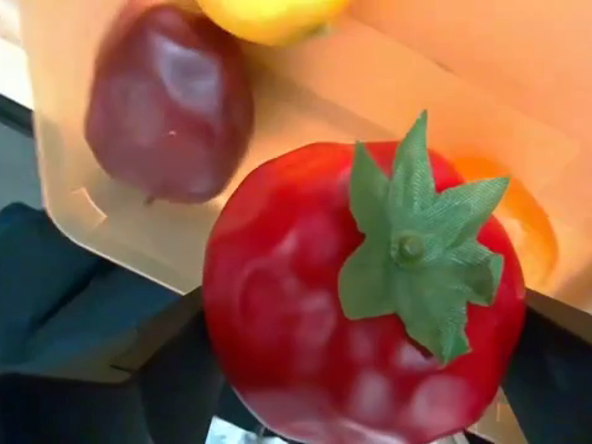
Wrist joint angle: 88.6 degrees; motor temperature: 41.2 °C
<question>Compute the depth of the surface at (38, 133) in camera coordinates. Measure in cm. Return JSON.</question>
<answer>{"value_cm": 16.5}</answer>
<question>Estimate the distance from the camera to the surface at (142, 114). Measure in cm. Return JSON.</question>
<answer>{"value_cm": 15.3}</answer>
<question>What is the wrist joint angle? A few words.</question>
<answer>88.6 degrees</answer>
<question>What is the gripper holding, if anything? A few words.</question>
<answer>a red tomato with green leaves</answer>
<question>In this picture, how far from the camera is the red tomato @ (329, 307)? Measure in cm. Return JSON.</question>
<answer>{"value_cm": 6.8}</answer>
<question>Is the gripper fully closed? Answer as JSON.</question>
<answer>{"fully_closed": false}</answer>
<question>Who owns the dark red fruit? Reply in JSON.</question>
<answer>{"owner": null, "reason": "can't tell from the photo"}</answer>
